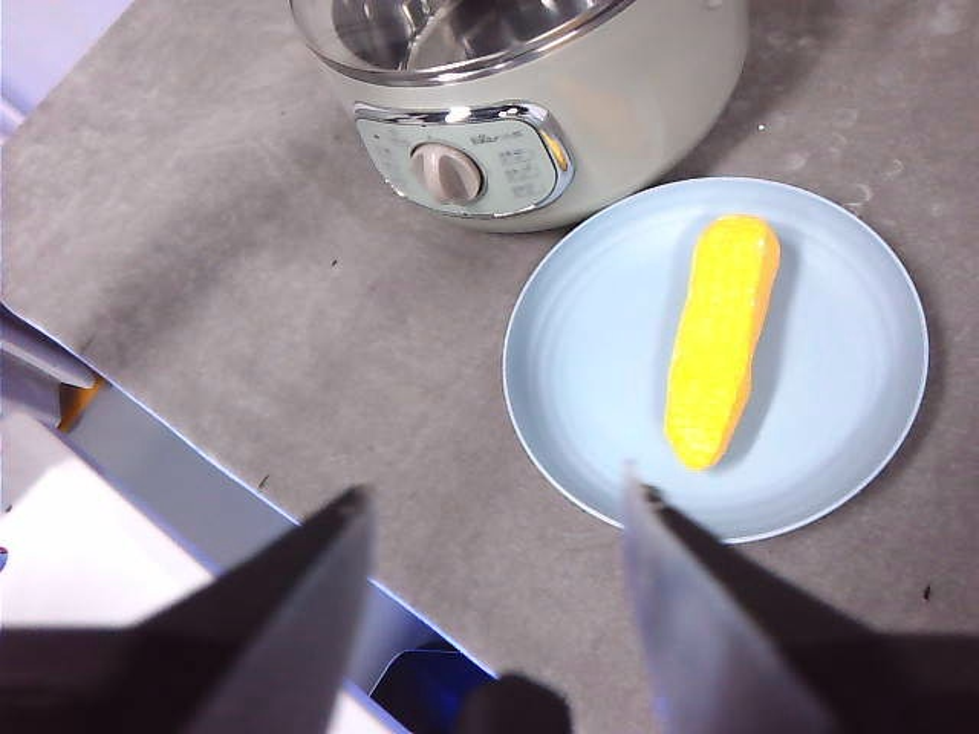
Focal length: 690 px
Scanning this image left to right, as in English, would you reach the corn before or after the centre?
after
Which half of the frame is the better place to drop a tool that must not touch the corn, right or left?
left
